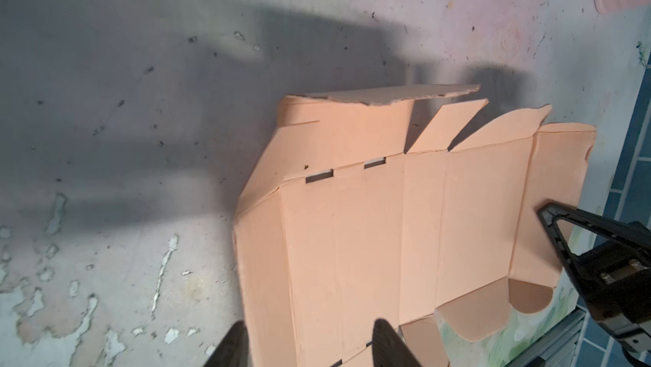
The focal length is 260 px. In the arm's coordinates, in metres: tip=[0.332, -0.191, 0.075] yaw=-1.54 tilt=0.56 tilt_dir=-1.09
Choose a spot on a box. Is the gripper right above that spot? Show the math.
Box: pixel (388, 235)
Going straight down, the gripper lands at: (254, 258)
Offset right in the picture: about 0.106 m
Offset up in the picture: about -0.011 m, after correcting for the viewing angle (in raw pixels, the point is above the landing spot)
Picture right, in the arm's axes = (cos(yaw), sin(yaw)) = (cos(-1.54), sin(-1.54)) = (0.031, -1.000)
Picture up, in the arm's axes = (-sin(yaw), cos(yaw)) = (1.000, 0.031)
Move = offset right * picture right + offset up * picture up = 0.106 * (0.031, -1.000) + (-0.011) * (1.000, 0.031) = (-0.008, -0.106) m
Goal = tip + move = (0.332, -0.191) + (-0.008, -0.106) = (0.324, -0.297) m
Distance to move = sqrt((-0.008)^2 + (-0.106)^2) = 0.106 m
Lined up (within 0.02 m)? 0.106 >= 0.02, so no
